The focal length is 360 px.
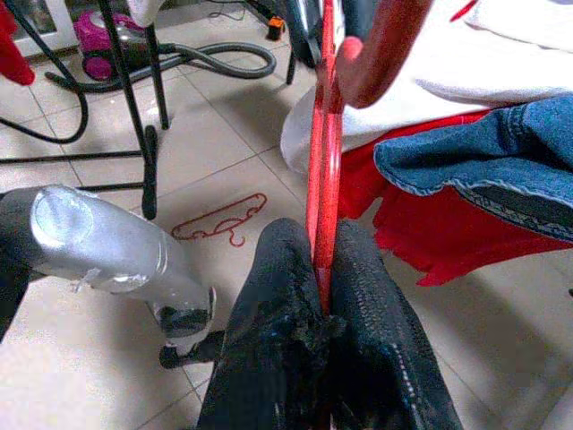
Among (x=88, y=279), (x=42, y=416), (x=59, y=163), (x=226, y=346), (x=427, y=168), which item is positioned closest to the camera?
(x=226, y=346)

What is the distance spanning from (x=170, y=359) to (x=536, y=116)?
726 millimetres

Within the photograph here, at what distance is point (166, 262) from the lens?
1.564 ft

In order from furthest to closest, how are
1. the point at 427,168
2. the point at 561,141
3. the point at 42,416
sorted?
the point at 42,416 > the point at 427,168 > the point at 561,141

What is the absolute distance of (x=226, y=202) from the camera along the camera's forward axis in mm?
1147

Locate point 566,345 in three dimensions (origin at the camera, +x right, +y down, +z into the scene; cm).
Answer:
(77.6, 36.2, 98.3)

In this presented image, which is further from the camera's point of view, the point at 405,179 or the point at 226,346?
the point at 405,179

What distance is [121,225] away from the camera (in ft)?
1.38

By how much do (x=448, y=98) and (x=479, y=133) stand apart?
0.06 metres

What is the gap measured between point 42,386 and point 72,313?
149 millimetres

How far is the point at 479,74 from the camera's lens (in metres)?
0.30

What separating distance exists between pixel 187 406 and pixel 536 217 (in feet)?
2.38

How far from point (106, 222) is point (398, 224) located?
1.132 feet

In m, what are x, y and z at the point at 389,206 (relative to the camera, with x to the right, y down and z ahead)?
(0.132, -0.008, 0.450)

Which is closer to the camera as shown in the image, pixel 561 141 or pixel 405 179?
pixel 561 141

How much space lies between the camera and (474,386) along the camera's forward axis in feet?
2.93

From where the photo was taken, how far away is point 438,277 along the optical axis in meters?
0.47

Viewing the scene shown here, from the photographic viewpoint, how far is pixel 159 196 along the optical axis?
1138mm

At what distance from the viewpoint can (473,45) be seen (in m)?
0.31

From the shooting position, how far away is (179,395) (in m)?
0.74

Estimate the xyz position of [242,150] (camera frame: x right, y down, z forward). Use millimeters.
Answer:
(-147, -220, 1295)

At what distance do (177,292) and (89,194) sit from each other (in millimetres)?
186
